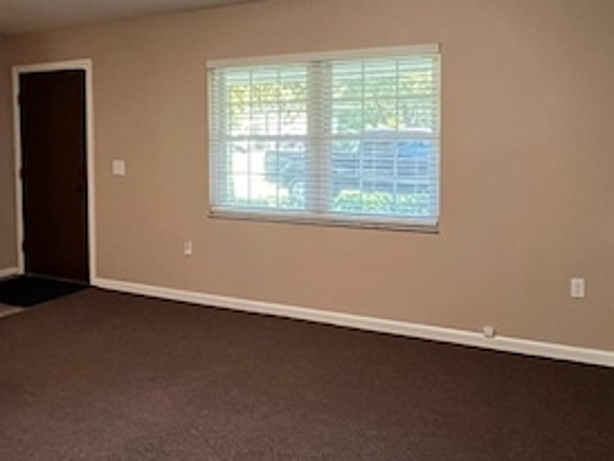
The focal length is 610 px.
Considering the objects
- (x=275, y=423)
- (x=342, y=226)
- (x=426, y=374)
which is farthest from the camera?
(x=342, y=226)

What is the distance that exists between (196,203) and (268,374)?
70.6 inches

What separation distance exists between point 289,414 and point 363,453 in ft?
1.52

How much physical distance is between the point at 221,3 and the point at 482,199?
234 centimetres

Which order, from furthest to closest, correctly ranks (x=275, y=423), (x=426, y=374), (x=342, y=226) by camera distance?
(x=342, y=226), (x=426, y=374), (x=275, y=423)

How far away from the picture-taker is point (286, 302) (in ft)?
15.1

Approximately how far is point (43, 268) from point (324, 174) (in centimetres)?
307

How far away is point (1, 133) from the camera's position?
18.1 feet

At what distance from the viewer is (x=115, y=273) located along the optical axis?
5295mm

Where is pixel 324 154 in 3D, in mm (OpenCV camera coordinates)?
(111, -556, 4317)

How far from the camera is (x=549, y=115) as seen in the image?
3661 mm

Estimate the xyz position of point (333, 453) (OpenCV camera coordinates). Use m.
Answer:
(0.10, 0.93, 2.69)

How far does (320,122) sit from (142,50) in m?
1.71

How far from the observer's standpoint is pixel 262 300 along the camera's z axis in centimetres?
470

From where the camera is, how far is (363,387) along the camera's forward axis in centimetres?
336

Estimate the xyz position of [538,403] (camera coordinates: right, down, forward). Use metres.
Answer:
(1.12, 0.84, 3.22)

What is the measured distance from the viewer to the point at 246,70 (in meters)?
4.50

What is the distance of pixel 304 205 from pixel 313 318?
82 cm

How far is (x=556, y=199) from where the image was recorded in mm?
3722

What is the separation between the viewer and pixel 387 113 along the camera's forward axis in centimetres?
407

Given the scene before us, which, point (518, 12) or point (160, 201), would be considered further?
point (160, 201)

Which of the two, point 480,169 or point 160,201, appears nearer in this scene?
point 480,169
